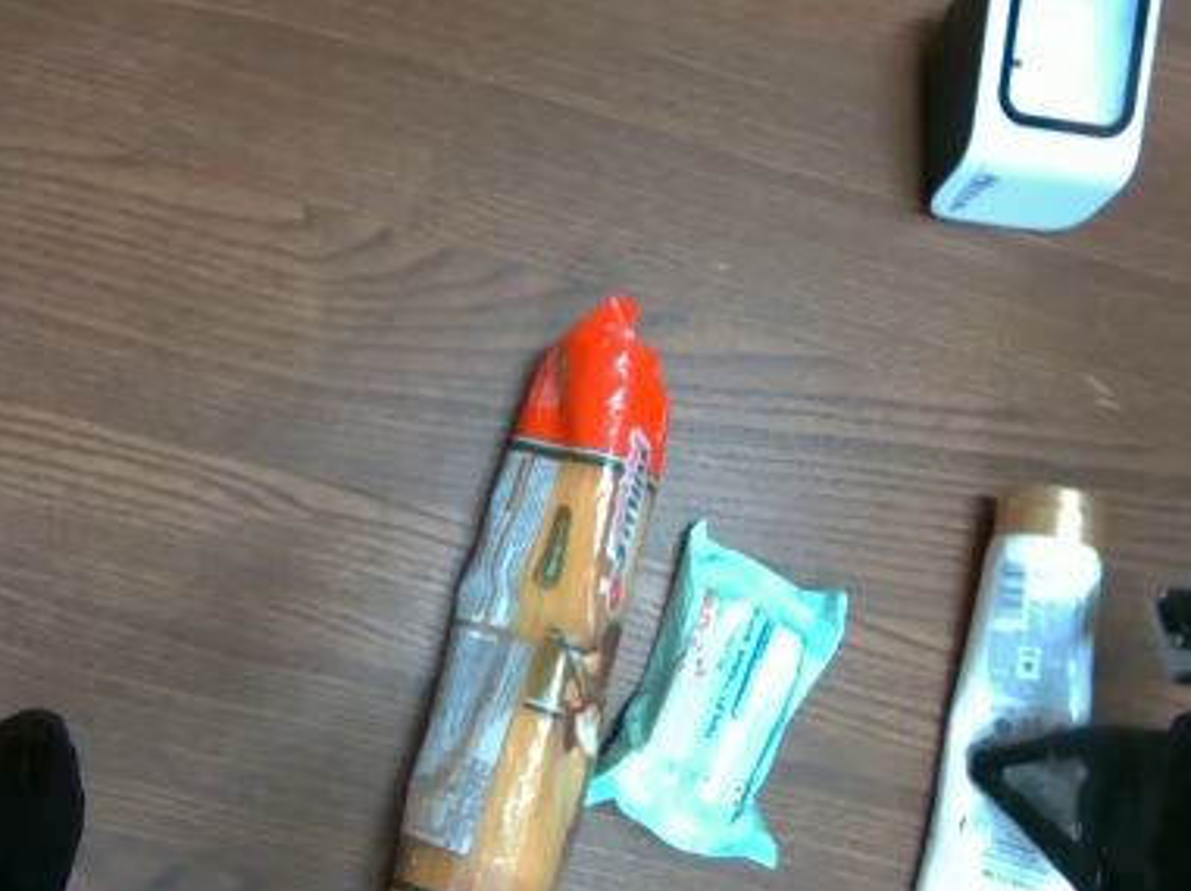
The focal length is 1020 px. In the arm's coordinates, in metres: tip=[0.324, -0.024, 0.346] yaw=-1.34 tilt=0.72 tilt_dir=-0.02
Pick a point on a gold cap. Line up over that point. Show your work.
Gold cap: pixel (1042, 508)
Where the gripper would land: (417, 685)
Offset right in the image ≈ 0.286 m
Offset up in the image ≈ 0.083 m
Image right, in the arm's axes = (cos(yaw), sin(yaw)) = (cos(-1.34), sin(-1.34)) = (0.229, -0.973)
Image up, in the arm's axes = (-sin(yaw), cos(yaw)) = (0.973, 0.229)
Move = offset right × image right + offset up × image up = 0.286 × (0.229, -0.973) + 0.083 × (0.973, 0.229) = (0.146, -0.259) m
New position = tip + move = (0.324, -0.024) + (0.146, -0.259) = (0.470, -0.283) m
Length of the move = √(0.146² + (-0.259)²) = 0.297 m
Lined up before the move (within 0.02 m)? 0.297 ≥ 0.02, so no
